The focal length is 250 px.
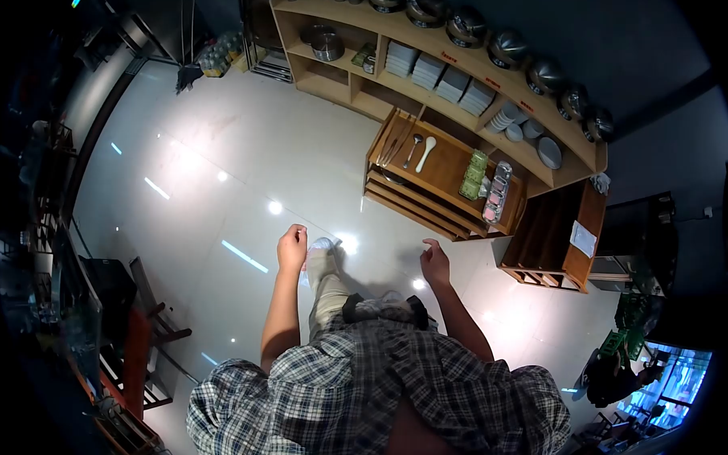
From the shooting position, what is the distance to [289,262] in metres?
0.52

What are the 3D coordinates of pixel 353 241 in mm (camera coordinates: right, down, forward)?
(-75, 103, 1789)

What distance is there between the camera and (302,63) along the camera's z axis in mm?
1342

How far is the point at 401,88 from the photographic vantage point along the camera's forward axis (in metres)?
1.16

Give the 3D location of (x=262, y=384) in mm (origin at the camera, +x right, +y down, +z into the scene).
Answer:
(-106, 166, 204)

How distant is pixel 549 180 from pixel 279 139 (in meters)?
1.82

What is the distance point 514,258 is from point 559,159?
0.75 m

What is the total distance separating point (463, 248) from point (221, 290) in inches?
89.71

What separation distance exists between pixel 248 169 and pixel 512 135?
5.674 feet

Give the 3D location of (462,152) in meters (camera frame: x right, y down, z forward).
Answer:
(0.382, -0.289, 0.874)

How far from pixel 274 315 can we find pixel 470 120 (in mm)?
1260

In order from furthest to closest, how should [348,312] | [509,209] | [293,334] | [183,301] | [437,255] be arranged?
[183,301]
[509,209]
[437,255]
[348,312]
[293,334]

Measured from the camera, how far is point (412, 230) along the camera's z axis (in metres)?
1.76

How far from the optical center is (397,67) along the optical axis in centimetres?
109.0

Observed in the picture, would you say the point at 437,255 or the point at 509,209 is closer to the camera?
the point at 437,255

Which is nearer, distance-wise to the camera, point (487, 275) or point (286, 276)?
point (286, 276)

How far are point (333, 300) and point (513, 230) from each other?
2.514ft

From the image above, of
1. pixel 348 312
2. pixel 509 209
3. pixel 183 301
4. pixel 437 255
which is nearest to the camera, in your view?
pixel 348 312

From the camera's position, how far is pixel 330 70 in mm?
1358

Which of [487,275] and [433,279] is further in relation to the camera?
[487,275]

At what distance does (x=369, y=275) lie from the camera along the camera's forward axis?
160.4cm

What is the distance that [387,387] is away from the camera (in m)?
0.21

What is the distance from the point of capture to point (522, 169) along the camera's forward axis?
4.265 ft
